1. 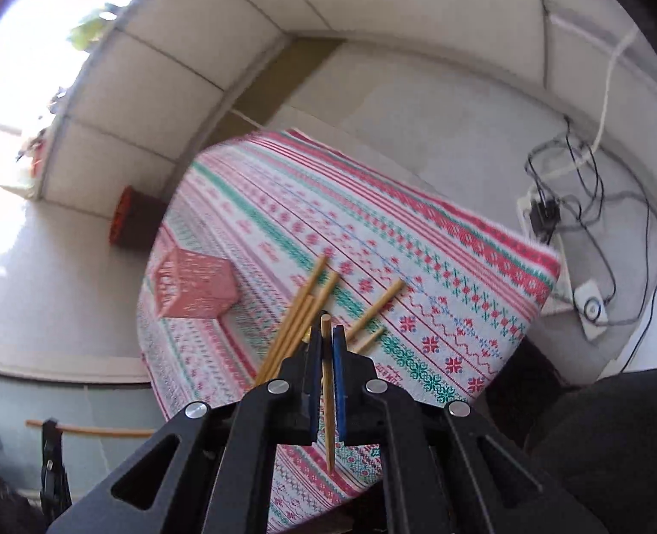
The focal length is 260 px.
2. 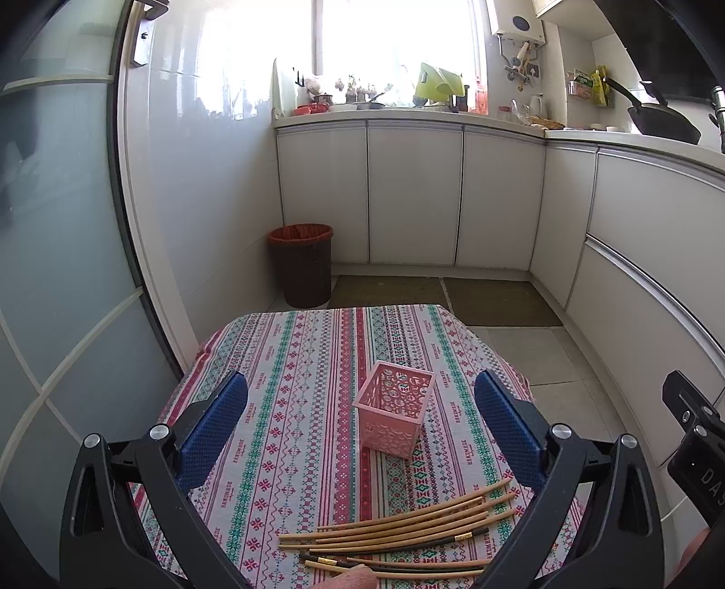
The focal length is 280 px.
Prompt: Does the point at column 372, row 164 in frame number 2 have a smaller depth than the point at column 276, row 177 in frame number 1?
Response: no

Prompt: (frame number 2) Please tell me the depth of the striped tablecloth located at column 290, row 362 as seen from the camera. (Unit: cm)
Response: 47.5

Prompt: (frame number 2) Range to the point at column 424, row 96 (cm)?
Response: 115.3

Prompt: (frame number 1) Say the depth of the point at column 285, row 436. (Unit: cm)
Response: 6.2

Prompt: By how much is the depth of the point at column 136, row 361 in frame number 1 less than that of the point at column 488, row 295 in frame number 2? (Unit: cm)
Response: 64.6

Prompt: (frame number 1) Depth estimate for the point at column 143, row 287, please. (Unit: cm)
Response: 56.3

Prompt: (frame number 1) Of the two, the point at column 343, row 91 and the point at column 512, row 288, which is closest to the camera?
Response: point at column 512, row 288

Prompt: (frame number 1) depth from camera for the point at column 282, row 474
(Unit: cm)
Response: 26.0

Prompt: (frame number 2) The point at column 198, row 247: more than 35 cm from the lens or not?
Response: yes

